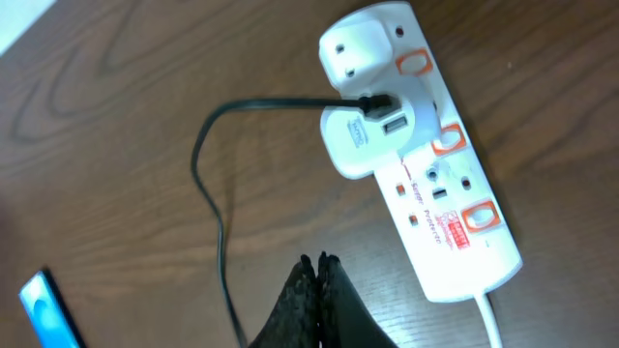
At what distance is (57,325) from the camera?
0.41 metres

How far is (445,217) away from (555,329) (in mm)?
109

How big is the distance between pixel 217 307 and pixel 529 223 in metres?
0.28

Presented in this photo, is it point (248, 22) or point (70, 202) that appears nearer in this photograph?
point (248, 22)

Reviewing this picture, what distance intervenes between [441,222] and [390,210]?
34 millimetres

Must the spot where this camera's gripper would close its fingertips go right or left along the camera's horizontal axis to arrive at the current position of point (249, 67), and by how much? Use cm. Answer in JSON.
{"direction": "left", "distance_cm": 5.1}

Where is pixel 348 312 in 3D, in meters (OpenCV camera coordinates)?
(0.009, 0.029, 0.064)

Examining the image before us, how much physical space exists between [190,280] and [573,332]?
32.3cm

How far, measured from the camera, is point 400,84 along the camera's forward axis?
0.18m

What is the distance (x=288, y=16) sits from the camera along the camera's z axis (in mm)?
263

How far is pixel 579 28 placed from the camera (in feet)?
0.64

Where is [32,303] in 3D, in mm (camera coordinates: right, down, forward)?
(-375, 179, 426)

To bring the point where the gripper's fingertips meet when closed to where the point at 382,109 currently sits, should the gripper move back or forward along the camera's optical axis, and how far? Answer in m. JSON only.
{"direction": "forward", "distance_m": 0.087}

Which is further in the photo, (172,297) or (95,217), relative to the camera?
(95,217)

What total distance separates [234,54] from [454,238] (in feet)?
0.77

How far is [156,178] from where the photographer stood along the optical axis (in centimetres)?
33.3

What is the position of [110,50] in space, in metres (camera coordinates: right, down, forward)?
(-0.214, -0.133, 0.340)

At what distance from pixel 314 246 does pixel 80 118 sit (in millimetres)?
317

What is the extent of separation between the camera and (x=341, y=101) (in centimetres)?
19.0

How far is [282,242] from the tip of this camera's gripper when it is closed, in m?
0.19

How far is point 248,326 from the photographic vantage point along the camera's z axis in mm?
306

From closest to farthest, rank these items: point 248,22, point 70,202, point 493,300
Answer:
point 493,300 → point 248,22 → point 70,202

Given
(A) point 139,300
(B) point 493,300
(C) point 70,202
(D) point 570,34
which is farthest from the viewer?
(C) point 70,202

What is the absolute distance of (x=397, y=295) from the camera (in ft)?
0.82

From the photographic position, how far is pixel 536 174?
0.21 m

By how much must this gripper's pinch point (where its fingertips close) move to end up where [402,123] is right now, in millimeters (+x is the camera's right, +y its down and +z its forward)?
(55, -63, 85)
